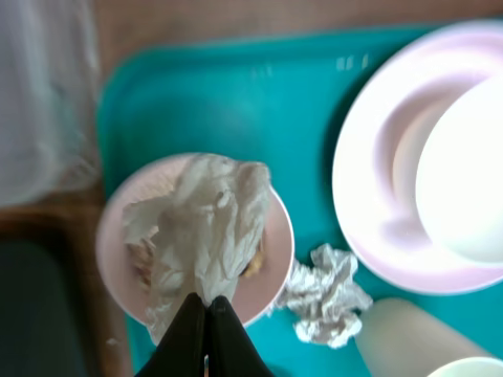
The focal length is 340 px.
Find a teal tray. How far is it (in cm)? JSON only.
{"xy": [246, 100], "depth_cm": 23.8}
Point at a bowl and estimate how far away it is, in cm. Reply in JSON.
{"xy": [149, 183], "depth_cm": 20.7}
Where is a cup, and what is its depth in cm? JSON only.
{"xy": [410, 347], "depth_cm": 21.8}
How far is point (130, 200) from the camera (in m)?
0.209
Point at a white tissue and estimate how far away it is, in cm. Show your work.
Location: (322, 294)
Edge pixels: (306, 341), (348, 252)
Size in the image = √((348 − 306)² + (341 − 252)²) = 98 px
Actual size ≈ 7.2 cm
Depth = focal length × actual size / size in the image = 340 × 7.2 / 98 = 25.0 cm
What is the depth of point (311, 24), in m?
0.232
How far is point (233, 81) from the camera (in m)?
0.235
